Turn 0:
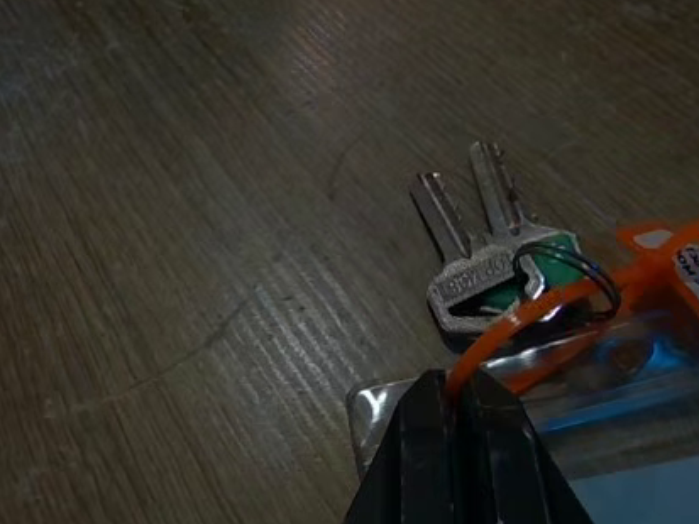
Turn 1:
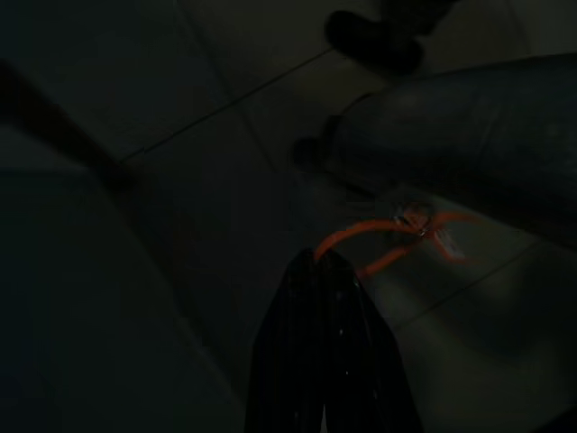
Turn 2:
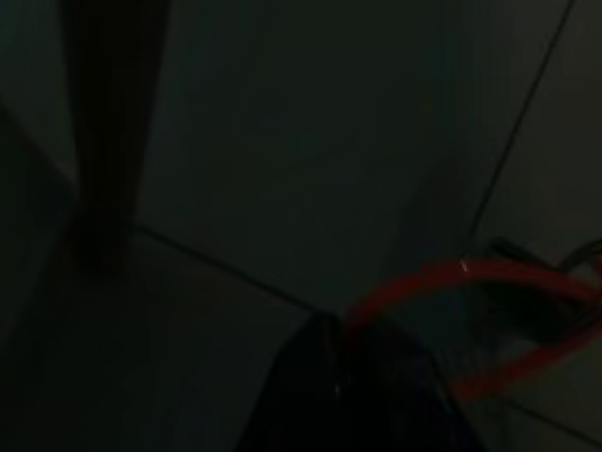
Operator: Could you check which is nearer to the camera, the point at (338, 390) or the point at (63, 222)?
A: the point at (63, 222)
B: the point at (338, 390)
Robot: B
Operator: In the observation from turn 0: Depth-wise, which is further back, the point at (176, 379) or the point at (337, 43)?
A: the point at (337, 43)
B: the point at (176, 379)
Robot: A
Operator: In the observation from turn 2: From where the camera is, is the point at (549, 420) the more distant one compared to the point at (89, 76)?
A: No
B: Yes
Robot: B
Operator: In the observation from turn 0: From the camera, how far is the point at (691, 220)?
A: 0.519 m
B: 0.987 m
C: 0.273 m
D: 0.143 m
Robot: D
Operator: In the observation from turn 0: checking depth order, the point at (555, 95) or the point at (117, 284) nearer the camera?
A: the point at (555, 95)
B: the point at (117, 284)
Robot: B
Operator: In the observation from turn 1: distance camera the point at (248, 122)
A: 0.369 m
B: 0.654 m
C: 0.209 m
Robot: B
